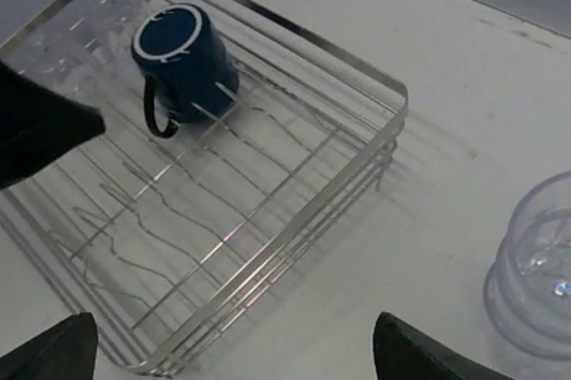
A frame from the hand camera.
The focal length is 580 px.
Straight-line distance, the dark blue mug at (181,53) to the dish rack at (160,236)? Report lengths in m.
Just about 0.176 m.
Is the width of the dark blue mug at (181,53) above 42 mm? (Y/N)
Y.
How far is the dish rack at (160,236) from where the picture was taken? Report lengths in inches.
I'd say 22.7 in.
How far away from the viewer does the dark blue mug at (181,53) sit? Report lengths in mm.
It's roughly 524 mm from the lens.
